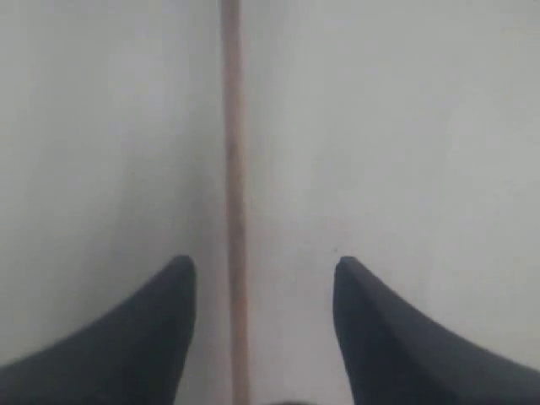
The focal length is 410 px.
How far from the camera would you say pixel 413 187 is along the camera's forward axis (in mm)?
183

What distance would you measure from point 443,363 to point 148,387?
0.051 m

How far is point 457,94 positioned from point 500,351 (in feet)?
0.399

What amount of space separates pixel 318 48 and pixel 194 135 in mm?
62

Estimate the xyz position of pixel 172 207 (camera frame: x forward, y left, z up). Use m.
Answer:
(0.160, 0.037, -0.009)

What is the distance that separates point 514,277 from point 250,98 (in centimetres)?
14.9

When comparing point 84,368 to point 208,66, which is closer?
point 84,368

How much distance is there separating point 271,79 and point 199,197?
0.055m

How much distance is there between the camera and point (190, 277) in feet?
0.355

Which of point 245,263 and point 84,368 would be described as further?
point 245,263

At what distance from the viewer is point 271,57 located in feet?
0.541

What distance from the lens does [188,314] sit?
108mm

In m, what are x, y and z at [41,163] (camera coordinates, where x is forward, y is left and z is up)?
(0.149, 0.081, 0.007)

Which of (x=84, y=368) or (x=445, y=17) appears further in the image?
(x=445, y=17)

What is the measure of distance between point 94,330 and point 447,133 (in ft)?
0.535

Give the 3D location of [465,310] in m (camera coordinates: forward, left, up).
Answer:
(0.193, -0.090, -0.058)

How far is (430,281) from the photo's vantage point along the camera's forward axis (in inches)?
7.41

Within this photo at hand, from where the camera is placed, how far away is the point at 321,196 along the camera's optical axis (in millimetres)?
174

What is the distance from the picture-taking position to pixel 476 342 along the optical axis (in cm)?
19.4

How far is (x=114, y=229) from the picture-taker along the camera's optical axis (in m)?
0.156

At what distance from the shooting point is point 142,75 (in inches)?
6.08
